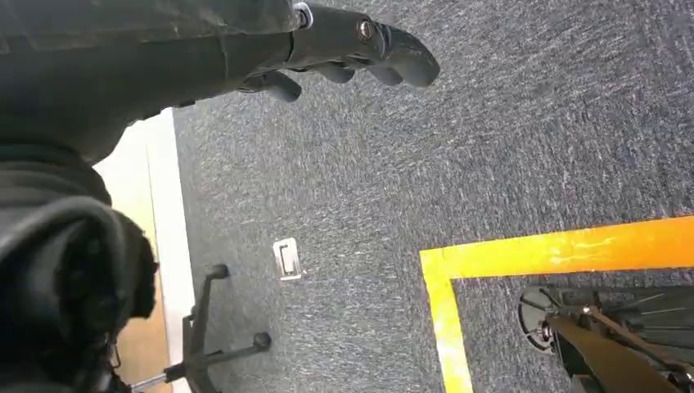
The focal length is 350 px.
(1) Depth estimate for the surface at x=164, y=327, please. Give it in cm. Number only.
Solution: 140
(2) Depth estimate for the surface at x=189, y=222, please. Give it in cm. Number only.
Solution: 137
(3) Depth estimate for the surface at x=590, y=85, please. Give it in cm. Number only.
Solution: 43
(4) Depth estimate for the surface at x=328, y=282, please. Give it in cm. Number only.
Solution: 81
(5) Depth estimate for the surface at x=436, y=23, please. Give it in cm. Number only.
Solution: 57
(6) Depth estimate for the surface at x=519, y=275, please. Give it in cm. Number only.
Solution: 50
